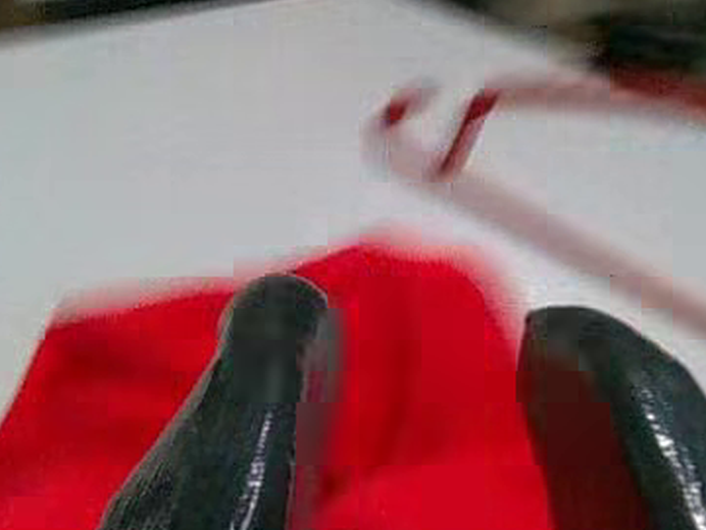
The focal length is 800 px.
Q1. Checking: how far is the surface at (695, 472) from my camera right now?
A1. 6.5 centimetres.

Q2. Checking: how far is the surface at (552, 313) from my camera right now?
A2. 9.5 centimetres.

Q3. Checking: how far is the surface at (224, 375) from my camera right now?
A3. 7.4 centimetres.

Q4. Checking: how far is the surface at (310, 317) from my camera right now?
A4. 8.8 centimetres.

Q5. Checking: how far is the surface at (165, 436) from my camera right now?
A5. 7.0 centimetres.

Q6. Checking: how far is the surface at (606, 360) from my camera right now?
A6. 7.8 centimetres.

